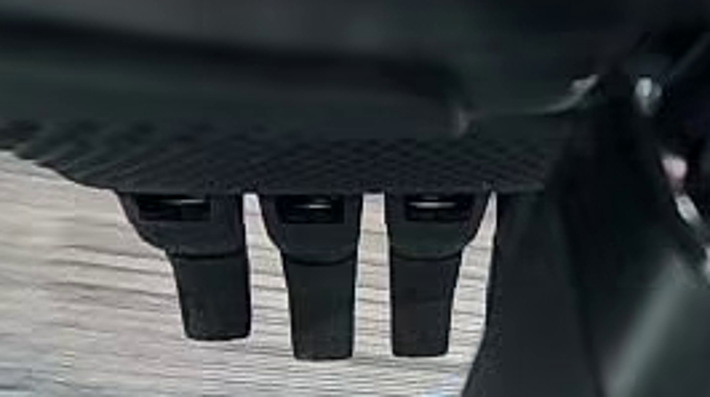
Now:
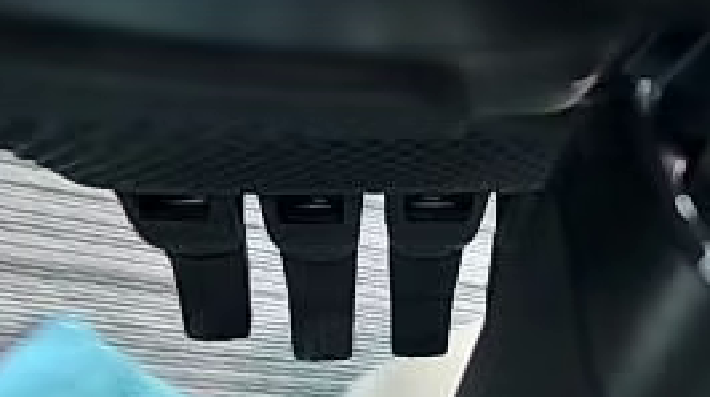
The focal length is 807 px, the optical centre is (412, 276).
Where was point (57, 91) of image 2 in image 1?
on the gripper
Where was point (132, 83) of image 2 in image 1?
on the gripper
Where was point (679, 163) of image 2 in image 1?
on the gripper
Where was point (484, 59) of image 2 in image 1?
on the gripper
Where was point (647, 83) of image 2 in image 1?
on the gripper
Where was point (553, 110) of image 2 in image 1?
on the gripper
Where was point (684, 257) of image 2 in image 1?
on the gripper
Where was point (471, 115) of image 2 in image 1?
on the gripper
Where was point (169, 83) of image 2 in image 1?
on the gripper
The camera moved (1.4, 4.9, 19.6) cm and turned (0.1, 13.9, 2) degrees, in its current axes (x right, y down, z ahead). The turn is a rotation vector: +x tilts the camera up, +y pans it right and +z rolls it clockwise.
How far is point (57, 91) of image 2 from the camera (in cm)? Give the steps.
In image 1: it moves with the camera, so can't triangulate
Depth ≈ 6.4 cm
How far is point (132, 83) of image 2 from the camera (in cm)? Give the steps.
In image 1: it moves with the camera, so can't triangulate
Depth ≈ 6.2 cm
